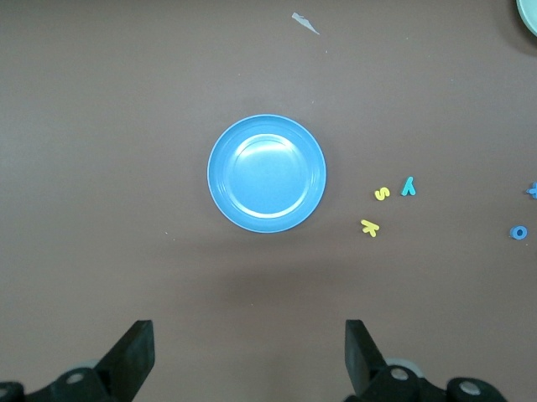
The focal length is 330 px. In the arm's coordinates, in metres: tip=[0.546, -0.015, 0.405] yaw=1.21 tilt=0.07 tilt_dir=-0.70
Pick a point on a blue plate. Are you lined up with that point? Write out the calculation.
Blue plate: at (265, 173)
Where the gripper would land: (270, 204)
Offset right in the picture ≈ -0.008 m
Offset up in the picture ≈ 0.053 m
Picture right, in the arm's axes = (cos(yaw), sin(yaw)) = (cos(1.21), sin(1.21)) = (0.353, 0.936)
Picture up, in the arm's axes = (-sin(yaw), cos(yaw)) = (-0.936, 0.353)
Move = offset right × picture right + offset up × picture up = -0.008 × (0.353, 0.936) + 0.053 × (-0.936, 0.353) = (-0.052, 0.011) m
New position = tip + move = (0.546, -0.015) + (-0.052, 0.011) = (0.494, -0.004) m
Distance to move = √((-0.052)² + 0.011²) = 0.053 m
Lined up (within 0.02 m)? 0.053 ≥ 0.02, so no
